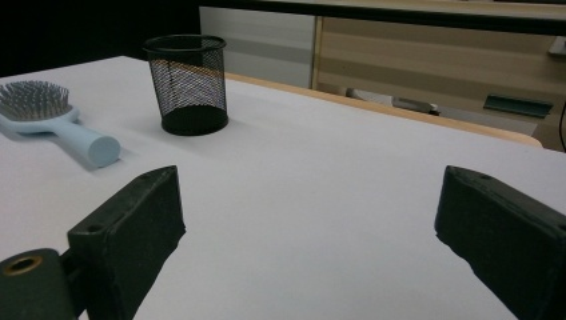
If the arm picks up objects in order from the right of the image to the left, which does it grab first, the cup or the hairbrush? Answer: the cup
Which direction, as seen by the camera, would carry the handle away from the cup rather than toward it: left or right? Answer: left
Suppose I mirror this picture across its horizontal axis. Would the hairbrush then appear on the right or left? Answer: left
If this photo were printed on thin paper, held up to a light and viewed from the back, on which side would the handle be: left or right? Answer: right
